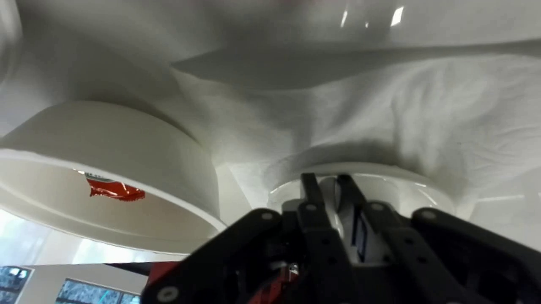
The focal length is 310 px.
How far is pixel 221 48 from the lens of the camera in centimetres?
12.5

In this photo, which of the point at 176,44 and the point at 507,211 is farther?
the point at 507,211

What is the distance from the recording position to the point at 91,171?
12.5cm

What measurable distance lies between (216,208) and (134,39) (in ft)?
0.29

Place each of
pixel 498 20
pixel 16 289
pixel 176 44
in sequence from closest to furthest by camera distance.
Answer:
pixel 498 20 < pixel 176 44 < pixel 16 289

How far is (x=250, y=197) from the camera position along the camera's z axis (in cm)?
24.4

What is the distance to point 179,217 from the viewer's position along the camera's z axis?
0.24 metres

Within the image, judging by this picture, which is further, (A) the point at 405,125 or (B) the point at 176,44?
(A) the point at 405,125

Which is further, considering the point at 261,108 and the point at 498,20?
the point at 261,108

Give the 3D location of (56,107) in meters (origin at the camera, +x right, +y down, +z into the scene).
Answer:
(-0.111, -0.024, 0.160)

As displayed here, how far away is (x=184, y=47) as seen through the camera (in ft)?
0.41

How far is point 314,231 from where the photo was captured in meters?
0.10

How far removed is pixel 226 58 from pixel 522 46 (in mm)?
108

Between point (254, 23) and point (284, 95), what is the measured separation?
0.04 metres

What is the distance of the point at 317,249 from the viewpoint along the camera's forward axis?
3.68 inches

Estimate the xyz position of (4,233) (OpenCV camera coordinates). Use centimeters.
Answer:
(-43.1, 12.8, 49.8)

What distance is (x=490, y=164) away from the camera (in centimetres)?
16.4

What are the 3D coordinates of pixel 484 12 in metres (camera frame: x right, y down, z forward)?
(0.068, -0.046, 0.100)

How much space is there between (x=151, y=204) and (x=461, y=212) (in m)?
0.23

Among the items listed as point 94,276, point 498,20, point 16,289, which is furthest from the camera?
point 94,276

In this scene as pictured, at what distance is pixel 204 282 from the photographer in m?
0.09

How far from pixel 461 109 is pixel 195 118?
12.6 cm

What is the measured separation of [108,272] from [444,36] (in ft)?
16.31
